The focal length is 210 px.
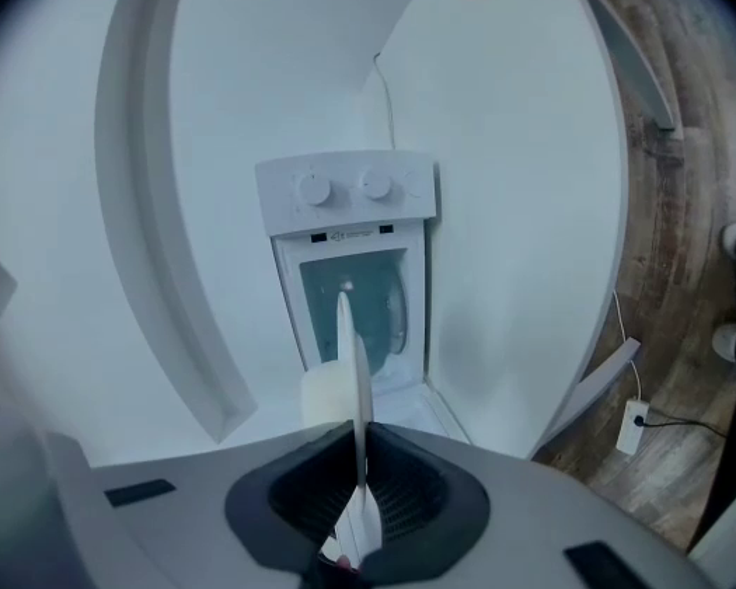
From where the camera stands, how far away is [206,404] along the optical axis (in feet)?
1.983

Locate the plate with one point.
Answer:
(349, 356)

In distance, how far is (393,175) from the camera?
268 mm

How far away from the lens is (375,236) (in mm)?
318

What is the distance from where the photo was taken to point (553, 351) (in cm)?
16.6

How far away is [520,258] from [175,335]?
88.7 centimetres

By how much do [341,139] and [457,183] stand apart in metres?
0.439

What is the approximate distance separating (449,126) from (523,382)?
1.164ft

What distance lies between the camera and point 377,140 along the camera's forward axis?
561 millimetres

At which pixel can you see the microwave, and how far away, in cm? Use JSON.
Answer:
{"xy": [352, 265], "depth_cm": 35.8}

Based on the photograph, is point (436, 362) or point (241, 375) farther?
point (241, 375)

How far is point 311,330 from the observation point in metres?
0.337

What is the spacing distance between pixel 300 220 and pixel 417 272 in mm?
207

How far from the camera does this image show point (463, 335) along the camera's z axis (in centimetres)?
31.6

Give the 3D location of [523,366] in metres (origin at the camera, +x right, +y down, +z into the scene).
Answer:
(0.182, 0.081, 0.204)

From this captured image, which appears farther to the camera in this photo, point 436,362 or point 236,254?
point 236,254

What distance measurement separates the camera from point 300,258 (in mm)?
301

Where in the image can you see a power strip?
(630,428)

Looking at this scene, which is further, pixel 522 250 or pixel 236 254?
pixel 236 254

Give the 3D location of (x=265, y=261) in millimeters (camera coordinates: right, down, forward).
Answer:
(-304, -101, 598)
